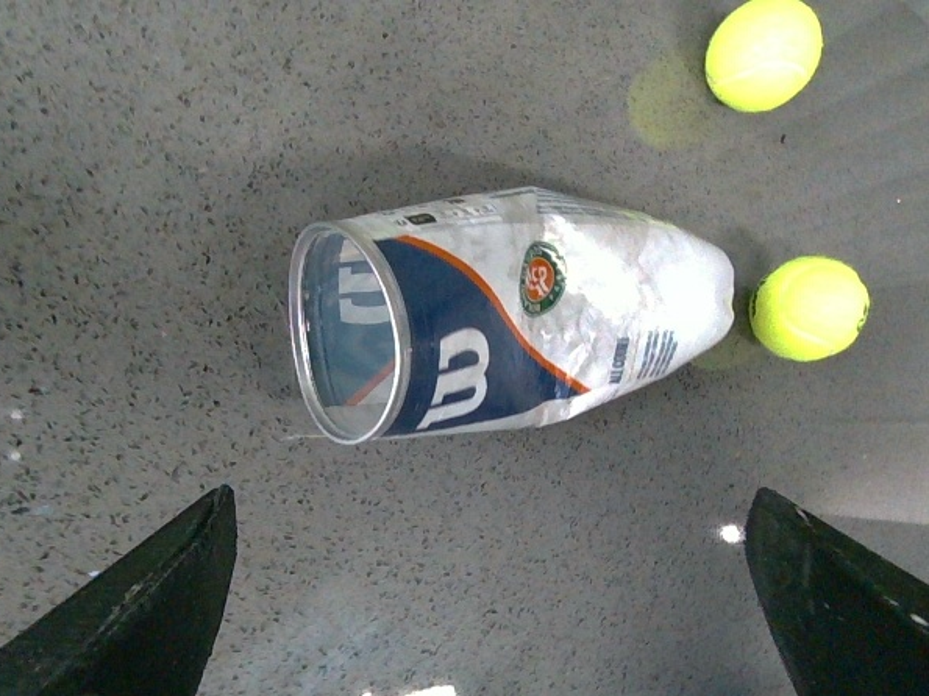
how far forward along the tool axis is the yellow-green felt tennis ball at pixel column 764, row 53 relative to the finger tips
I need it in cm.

34 centimeters.

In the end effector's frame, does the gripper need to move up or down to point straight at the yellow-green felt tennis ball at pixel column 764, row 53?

Up.

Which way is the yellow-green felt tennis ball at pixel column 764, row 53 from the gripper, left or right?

Right.

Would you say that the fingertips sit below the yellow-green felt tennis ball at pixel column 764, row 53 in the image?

Yes.

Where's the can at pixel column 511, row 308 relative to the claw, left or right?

Right.

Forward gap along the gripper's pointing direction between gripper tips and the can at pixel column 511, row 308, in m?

0.11 meters.

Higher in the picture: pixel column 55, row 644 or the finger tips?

The finger tips.

